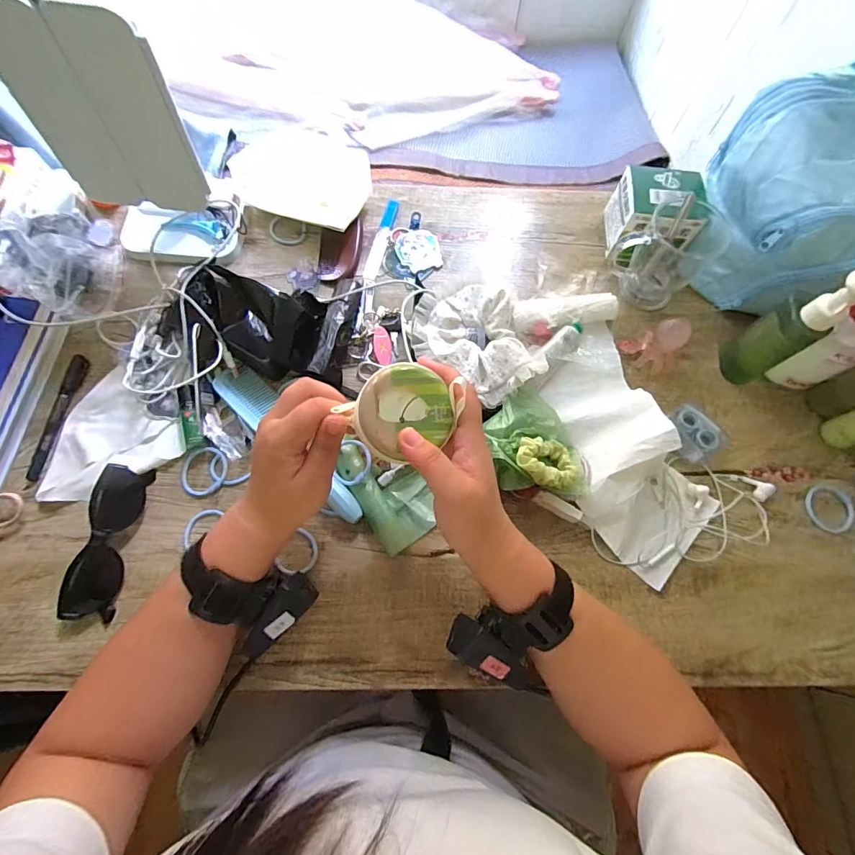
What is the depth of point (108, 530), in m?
0.39
